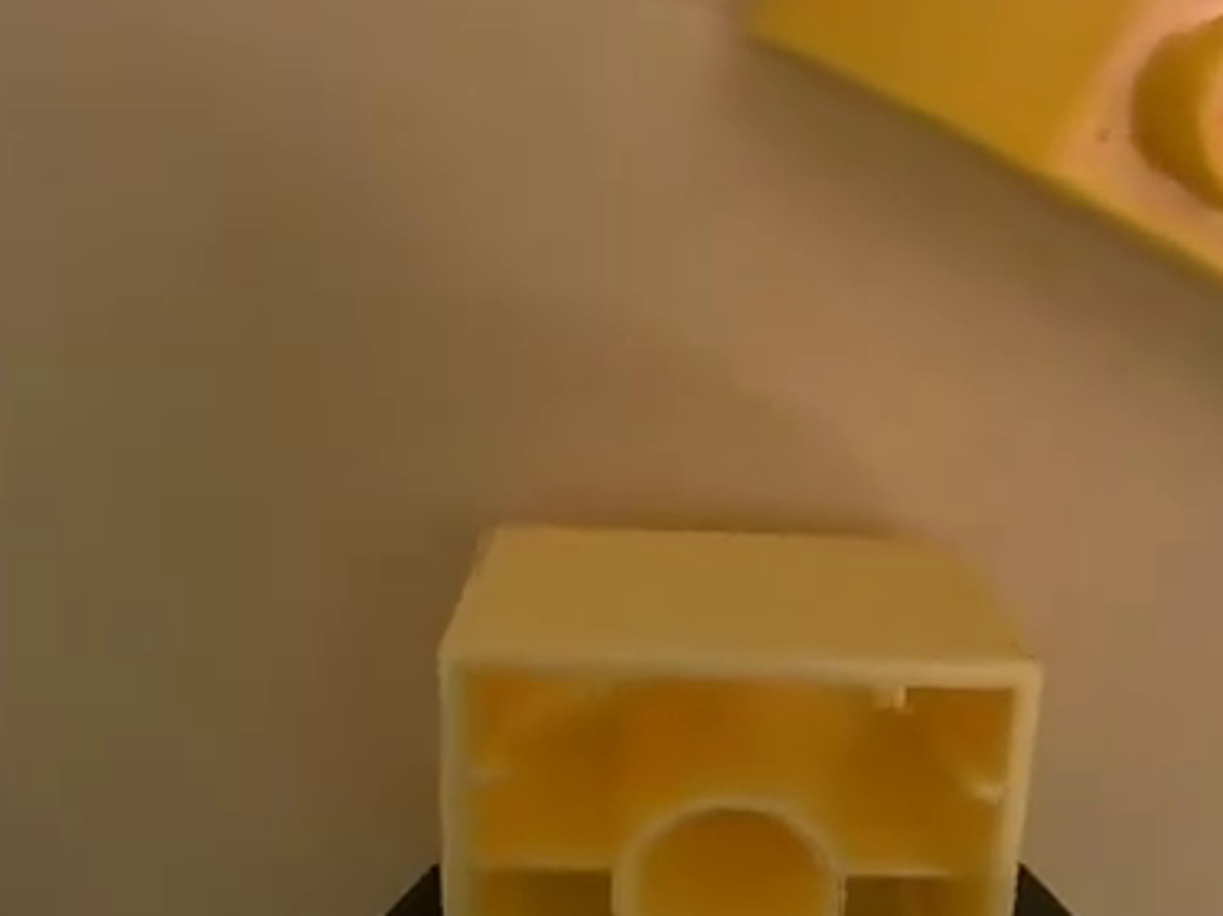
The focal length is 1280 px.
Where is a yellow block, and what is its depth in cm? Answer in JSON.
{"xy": [738, 607], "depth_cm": 7.6}
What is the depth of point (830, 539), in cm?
9.0
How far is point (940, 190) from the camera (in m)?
0.08
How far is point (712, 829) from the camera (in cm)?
7.7
